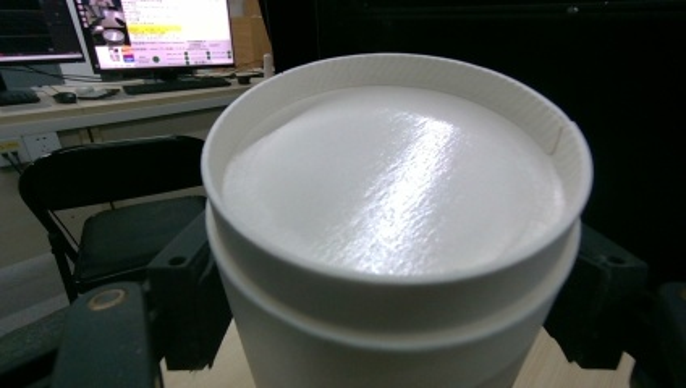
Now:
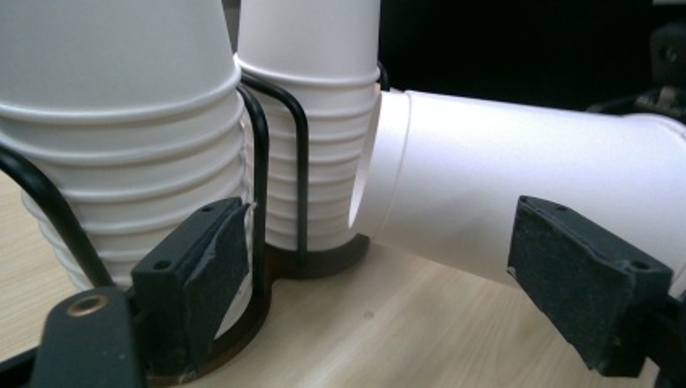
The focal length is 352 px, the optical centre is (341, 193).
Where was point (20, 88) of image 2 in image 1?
out of view
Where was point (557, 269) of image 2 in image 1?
on the gripper
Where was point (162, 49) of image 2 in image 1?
out of view
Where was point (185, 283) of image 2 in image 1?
on the gripper
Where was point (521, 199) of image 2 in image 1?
moved
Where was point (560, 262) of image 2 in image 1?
on the gripper
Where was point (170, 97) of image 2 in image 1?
out of view
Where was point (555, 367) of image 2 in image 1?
out of view
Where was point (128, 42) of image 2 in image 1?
out of view
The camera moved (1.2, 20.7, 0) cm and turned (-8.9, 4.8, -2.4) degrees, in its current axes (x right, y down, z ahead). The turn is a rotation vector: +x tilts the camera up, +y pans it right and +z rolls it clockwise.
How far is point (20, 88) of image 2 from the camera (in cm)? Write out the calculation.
In image 1: out of view, so can't triangulate
Depth by eye ≈ 10.0 cm
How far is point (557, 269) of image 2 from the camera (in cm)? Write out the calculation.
In image 1: it moves with the camera, so can't triangulate
Depth by eye ≈ 7.9 cm
